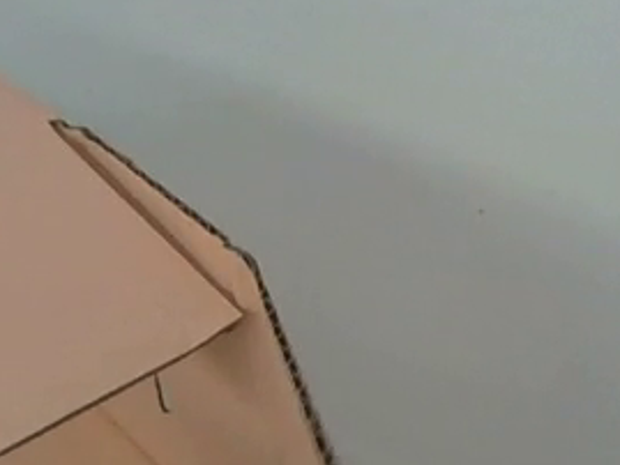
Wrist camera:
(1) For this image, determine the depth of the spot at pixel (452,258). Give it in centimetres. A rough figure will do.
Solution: 33
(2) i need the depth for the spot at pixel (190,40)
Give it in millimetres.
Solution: 414
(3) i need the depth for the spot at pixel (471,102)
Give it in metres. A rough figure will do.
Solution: 0.37
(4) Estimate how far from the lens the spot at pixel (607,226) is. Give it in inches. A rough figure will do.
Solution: 13
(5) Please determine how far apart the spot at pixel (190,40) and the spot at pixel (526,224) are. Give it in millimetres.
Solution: 176
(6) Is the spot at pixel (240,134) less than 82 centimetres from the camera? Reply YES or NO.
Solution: YES.
